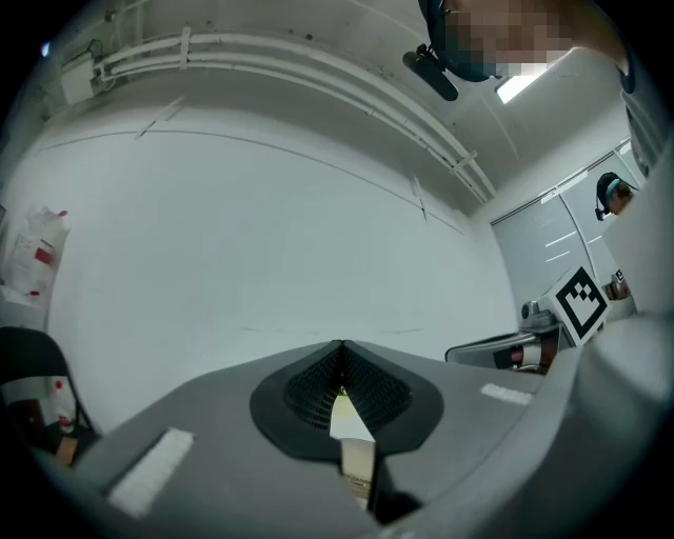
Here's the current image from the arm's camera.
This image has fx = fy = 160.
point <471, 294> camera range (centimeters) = 130.1
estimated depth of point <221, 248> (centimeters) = 56.2
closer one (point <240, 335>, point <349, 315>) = point <240, 335>
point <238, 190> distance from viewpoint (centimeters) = 66.2
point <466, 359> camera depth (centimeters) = 13.5
